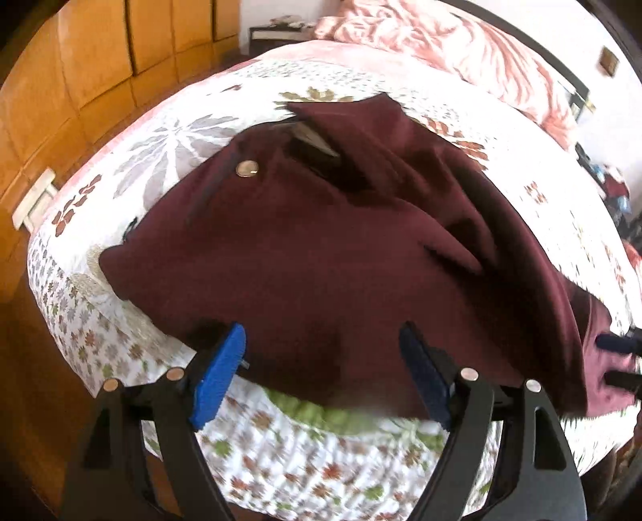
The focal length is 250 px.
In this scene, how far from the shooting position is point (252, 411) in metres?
0.106

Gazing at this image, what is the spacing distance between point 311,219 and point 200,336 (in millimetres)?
98

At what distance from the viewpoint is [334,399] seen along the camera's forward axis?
0.112 m

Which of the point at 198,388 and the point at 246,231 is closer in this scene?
the point at 198,388

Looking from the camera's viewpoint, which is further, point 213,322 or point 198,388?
point 213,322

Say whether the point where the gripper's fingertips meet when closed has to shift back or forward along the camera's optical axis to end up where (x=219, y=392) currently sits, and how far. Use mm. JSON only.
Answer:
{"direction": "back", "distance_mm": 58}

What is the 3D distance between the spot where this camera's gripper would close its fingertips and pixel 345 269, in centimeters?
3.6

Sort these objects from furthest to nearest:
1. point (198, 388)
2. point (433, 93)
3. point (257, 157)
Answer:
1. point (433, 93)
2. point (257, 157)
3. point (198, 388)

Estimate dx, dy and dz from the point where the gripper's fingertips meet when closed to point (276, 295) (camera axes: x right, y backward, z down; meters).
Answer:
(-0.025, -0.001, -0.017)

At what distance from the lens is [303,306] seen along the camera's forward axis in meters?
0.130

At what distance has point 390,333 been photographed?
0.127 m

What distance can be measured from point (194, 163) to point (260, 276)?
0.140m

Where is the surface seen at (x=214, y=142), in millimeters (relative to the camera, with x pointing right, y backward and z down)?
(-109, -210, -123)

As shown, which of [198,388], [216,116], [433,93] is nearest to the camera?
[198,388]

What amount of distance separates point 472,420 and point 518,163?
0.465 metres

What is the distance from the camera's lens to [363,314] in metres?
0.130

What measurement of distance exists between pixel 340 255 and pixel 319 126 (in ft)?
0.374

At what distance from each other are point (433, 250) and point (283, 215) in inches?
4.04

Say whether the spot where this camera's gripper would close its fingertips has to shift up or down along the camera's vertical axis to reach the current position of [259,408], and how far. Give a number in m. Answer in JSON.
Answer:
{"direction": "down", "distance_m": 0.040}

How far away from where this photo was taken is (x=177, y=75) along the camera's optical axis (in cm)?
97.9

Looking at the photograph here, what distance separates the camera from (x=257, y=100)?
26.9 centimetres

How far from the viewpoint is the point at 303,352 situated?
12.0 centimetres

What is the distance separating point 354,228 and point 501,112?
2.941 ft

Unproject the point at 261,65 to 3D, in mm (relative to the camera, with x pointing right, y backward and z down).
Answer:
(-129, -383, -417)

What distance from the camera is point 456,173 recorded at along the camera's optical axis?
0.587 feet

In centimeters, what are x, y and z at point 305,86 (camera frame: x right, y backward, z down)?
(-2.7, -31.1, -27.6)

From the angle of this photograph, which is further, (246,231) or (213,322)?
(246,231)
